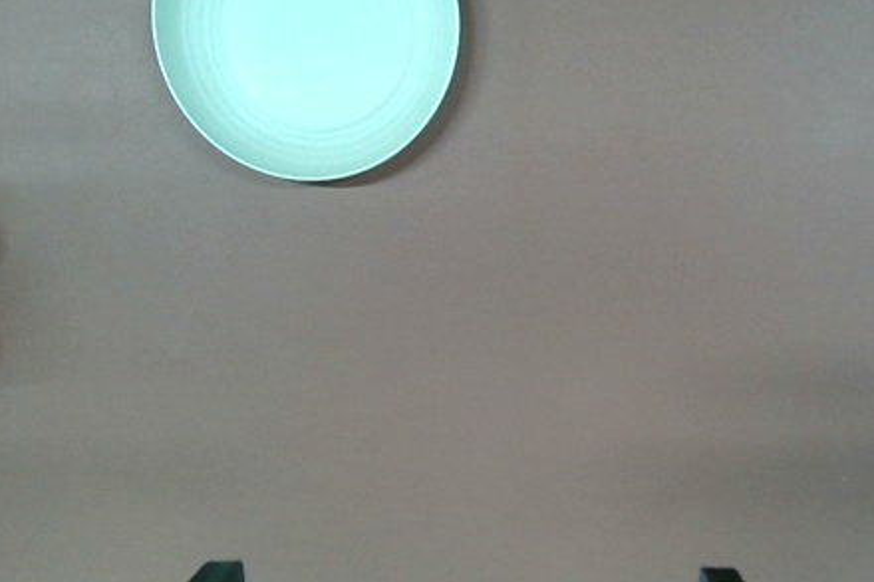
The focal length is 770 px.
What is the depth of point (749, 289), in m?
0.608
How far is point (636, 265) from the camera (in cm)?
60.7
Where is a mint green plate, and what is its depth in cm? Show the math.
Position in the image: (306, 10)
Endpoints: (151, 19), (457, 19)
Size in the image = 457 - 151 = 306 px
Real size ≈ 22.7 cm
Depth = focal length * real size / size in the image = 770 * 22.7 / 306 = 57.1 cm
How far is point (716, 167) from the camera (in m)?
0.594
